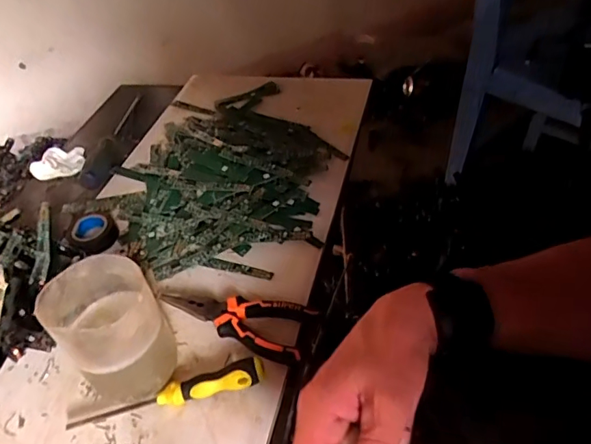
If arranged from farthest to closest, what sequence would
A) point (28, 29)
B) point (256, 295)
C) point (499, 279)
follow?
point (28, 29), point (256, 295), point (499, 279)

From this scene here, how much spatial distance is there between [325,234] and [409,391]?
252 millimetres

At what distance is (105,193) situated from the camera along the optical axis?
60.1 cm

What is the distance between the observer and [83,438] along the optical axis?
380 millimetres

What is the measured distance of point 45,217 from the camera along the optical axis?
51.5cm

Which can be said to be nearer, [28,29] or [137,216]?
[137,216]

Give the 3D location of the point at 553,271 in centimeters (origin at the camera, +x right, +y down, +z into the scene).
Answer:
(17.2, 3.3, 32.5)

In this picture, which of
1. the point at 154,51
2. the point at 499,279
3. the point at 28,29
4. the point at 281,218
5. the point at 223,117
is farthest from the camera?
the point at 154,51

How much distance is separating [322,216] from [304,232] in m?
0.04

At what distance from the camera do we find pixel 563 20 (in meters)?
0.70

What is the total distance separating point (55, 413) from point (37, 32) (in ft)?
3.44

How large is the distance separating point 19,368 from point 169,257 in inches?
6.48

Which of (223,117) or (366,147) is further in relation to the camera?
(366,147)

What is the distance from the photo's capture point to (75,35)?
3.932 ft

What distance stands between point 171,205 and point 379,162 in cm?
72.0

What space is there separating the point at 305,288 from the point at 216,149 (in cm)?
22.3

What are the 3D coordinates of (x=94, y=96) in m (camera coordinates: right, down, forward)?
(-0.542, -0.339, 1.314)

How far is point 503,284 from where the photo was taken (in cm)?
32.5

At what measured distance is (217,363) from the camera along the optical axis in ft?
1.36

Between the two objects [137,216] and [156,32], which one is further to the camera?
[156,32]

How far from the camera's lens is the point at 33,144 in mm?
1275

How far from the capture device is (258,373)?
39.8 cm

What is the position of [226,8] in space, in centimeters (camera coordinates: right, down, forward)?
(-20.2, -62.5, 142.9)
